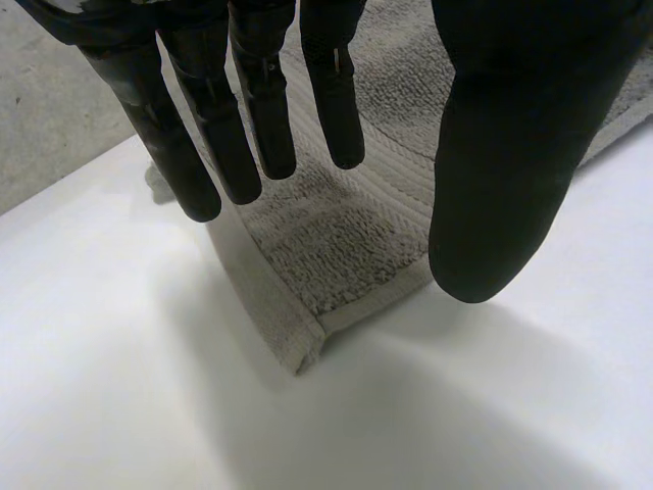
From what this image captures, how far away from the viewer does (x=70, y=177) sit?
1.679 ft

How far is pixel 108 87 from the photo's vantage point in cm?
53.6

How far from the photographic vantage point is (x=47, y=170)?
523 mm

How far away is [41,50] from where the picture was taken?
0.485 m

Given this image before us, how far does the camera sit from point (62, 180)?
51.9cm

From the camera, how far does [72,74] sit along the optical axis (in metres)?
0.509

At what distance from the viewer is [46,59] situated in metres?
0.490

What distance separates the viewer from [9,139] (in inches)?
19.33

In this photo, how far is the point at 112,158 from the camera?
1.651 ft
